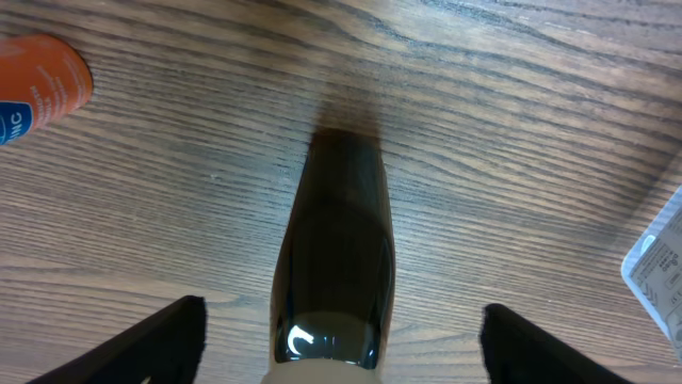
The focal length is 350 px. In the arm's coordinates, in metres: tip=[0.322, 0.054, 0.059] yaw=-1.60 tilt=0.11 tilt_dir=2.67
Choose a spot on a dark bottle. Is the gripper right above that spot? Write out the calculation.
Dark bottle: pixel (335, 273)
Spot straight below the gripper: (348, 188)
Offset right in the picture ≈ -0.001 m
Offset up in the picture ≈ 0.018 m (measured parallel to the ground, though from here the point appears below the landing spot)
Picture right, in the arm's axes = (cos(yaw), sin(yaw)) = (cos(-1.60), sin(-1.60)) = (-0.029, -1.000)
Picture up, in the arm's axes = (-sin(yaw), cos(yaw)) = (1.000, -0.029)
Move = offset right · picture right + offset up · picture up = -0.001 · (-0.029, -1.000) + 0.018 · (1.000, -0.029) = (0.018, 0.000) m
New position = tip + move = (0.322, 0.054) + (0.018, 0.000) = (0.340, 0.054) m
Distance to move = √(0.018² + 0.000²) = 0.018 m
Lined up (within 0.02 m)? 0.018 < 0.02, so yes
